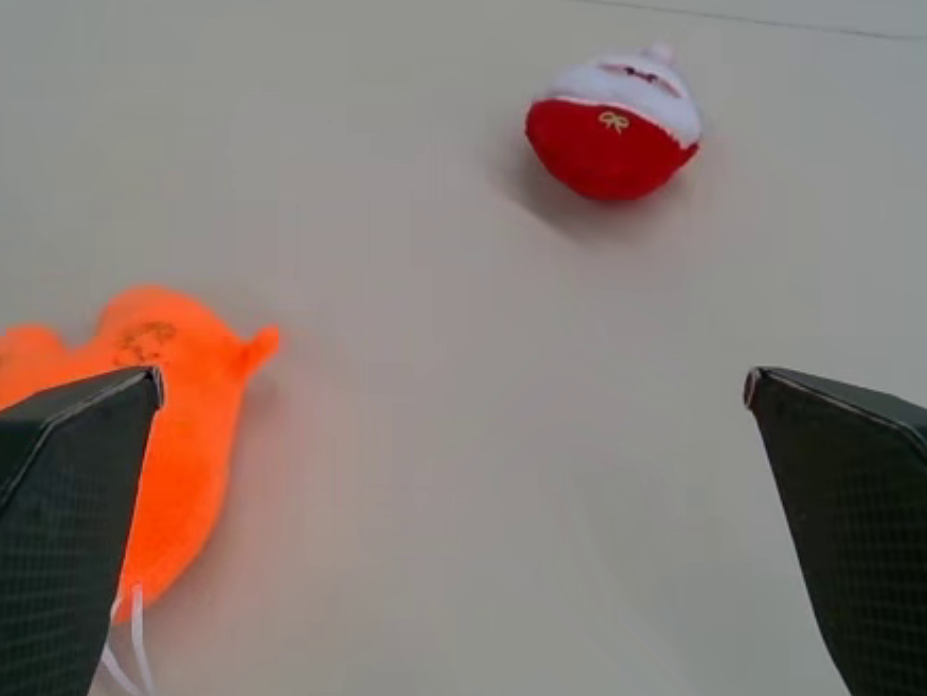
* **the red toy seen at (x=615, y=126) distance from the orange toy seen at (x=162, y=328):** 15 cm.
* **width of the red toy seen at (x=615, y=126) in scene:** 5 cm.
